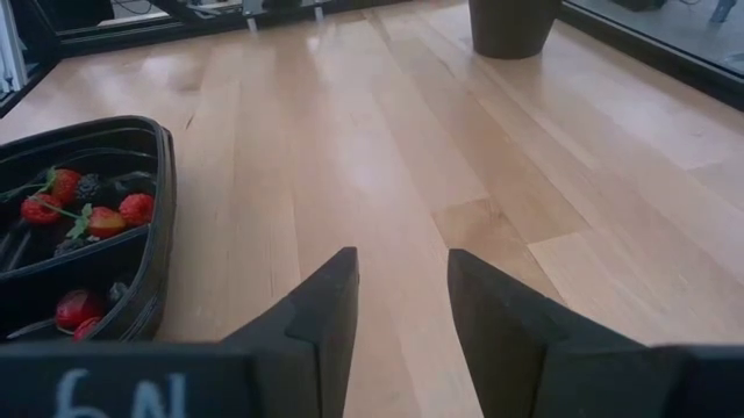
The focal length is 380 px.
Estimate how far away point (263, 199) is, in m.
0.289
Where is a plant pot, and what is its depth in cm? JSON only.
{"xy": [509, 22], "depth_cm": 39.7}
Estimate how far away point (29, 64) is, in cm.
53.4
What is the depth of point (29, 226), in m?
0.279
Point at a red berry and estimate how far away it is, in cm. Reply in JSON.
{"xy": [37, 214], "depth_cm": 27.4}
